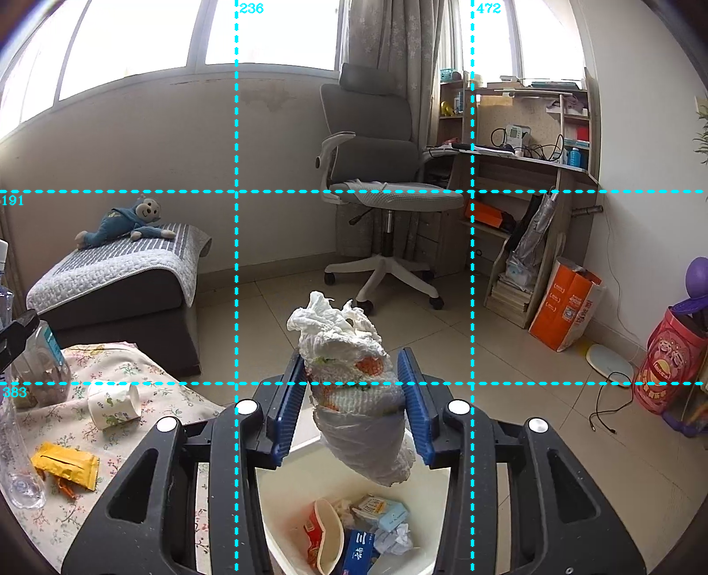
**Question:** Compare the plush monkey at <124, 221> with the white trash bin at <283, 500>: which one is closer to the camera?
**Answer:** white trash bin

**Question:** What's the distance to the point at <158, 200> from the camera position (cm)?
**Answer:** 93.2

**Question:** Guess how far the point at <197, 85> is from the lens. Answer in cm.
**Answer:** 80.0

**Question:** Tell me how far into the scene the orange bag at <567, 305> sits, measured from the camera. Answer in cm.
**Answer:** 81.1

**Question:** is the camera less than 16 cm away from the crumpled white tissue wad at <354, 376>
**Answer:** yep

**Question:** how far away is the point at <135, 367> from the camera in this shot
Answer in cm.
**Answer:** 37.7

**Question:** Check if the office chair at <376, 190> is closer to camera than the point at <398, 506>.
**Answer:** nope

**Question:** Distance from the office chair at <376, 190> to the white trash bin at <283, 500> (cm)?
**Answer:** 86.0

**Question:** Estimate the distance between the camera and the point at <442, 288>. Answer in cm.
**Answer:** 134.5

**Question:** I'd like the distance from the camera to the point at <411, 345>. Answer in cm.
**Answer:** 92.3

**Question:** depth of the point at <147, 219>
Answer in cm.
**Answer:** 73.7

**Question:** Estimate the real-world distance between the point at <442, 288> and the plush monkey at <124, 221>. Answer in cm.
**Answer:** 143.3

